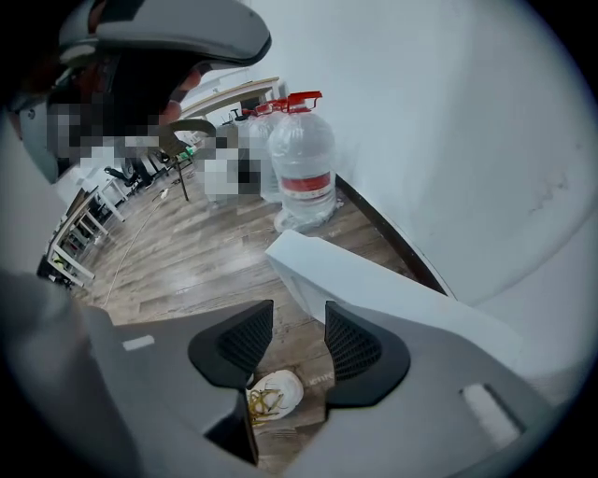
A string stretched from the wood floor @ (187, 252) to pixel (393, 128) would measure 1.09 m.
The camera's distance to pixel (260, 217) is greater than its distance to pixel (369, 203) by 0.17 m.
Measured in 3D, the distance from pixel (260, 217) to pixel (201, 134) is 0.99 m.
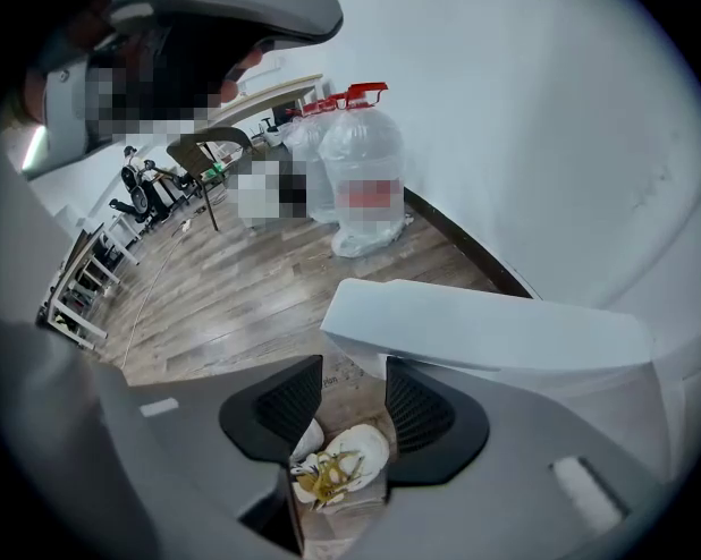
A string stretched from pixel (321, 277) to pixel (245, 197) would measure 0.60 m.
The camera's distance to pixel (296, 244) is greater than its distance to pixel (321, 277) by 0.14 m.
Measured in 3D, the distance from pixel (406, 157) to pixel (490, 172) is 0.40 m.
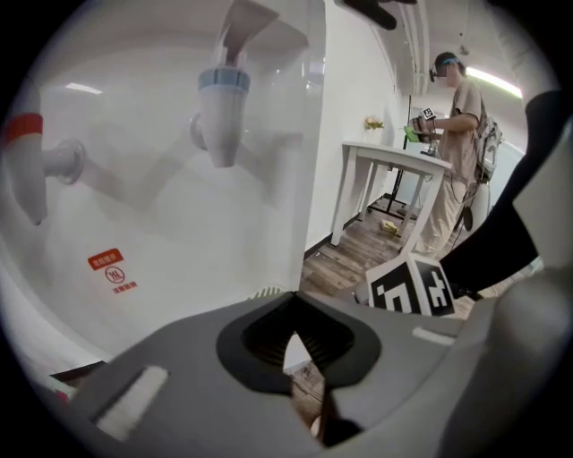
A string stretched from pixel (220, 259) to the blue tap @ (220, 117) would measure 0.12 m.
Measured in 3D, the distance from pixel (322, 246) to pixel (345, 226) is 0.41 m.
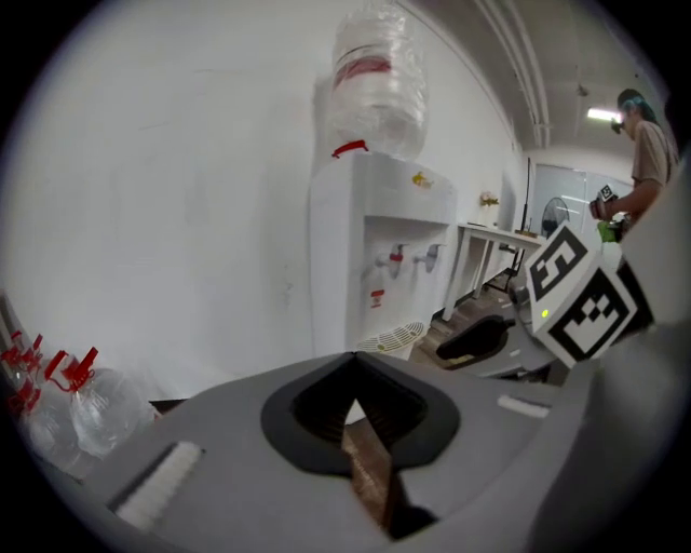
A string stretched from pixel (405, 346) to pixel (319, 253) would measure 0.32 m.
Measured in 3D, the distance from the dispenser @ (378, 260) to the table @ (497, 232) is 0.91 m.
